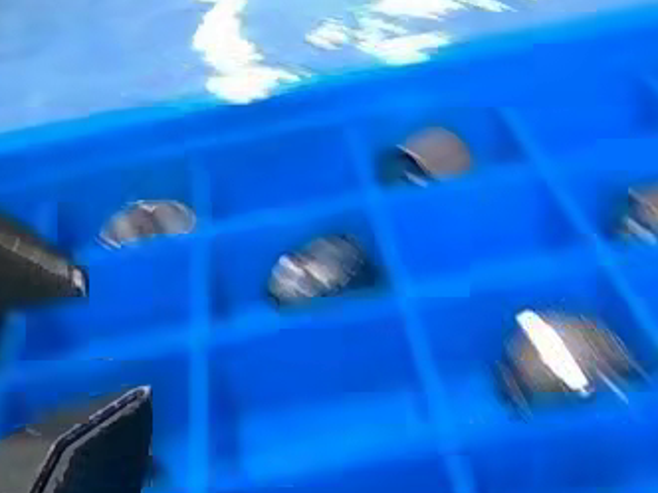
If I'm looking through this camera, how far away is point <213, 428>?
about 7.3 in
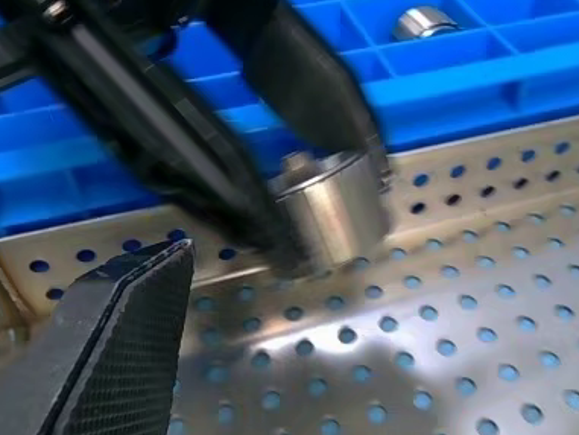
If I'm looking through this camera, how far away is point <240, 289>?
about 8.7 in
